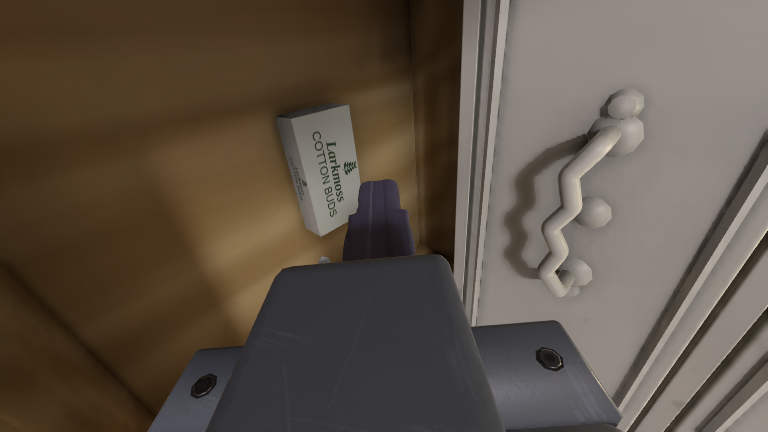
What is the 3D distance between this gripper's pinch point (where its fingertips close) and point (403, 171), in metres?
0.129

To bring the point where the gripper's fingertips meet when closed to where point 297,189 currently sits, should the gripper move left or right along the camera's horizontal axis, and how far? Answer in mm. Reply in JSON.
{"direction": "left", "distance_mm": 59}

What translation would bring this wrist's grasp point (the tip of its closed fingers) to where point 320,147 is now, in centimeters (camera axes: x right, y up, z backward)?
(-3.9, 3.2, -1.9)

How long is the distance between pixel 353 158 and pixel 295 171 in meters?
0.043

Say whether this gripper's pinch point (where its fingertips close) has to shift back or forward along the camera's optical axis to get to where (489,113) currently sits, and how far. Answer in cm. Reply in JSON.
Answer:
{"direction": "back", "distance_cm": 2.9}

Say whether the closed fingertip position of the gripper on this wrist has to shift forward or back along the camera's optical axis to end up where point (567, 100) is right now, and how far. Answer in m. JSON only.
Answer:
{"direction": "back", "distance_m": 0.051}

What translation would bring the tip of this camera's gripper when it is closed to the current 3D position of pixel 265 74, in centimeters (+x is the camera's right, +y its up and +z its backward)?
(-6.8, 7.1, -0.2)

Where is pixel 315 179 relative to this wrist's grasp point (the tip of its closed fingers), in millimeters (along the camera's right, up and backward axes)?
(-43, 11, -24)

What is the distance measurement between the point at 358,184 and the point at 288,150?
58 millimetres

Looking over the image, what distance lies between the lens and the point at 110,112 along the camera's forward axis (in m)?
0.128

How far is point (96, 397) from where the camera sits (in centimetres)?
12.8

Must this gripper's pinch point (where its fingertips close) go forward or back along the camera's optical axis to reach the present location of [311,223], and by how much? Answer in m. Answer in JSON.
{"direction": "forward", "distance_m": 0.043}

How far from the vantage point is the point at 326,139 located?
189mm

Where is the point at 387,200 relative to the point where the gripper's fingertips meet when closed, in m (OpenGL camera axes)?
(0.004, -0.006, 0.029)

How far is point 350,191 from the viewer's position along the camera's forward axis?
0.218m

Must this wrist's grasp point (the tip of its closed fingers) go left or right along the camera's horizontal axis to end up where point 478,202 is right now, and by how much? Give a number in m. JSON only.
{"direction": "right", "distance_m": 0.059}

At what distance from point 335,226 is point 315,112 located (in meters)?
0.083

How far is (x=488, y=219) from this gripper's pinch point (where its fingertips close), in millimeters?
66

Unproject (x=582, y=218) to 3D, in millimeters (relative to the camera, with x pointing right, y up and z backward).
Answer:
(90, -1, -129)

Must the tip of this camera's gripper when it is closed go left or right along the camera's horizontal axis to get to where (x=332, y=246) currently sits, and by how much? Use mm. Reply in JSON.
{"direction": "left", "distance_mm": 42}
